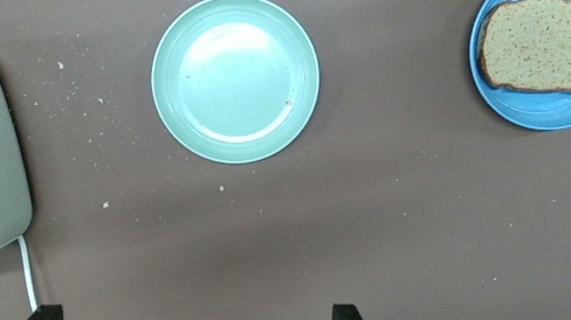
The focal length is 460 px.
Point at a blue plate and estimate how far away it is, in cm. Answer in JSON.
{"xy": [236, 62], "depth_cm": 54.9}
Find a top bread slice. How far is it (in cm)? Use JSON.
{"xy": [537, 39], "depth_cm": 52.3}
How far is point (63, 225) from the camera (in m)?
0.59
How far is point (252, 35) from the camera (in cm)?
54.3
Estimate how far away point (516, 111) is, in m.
0.55
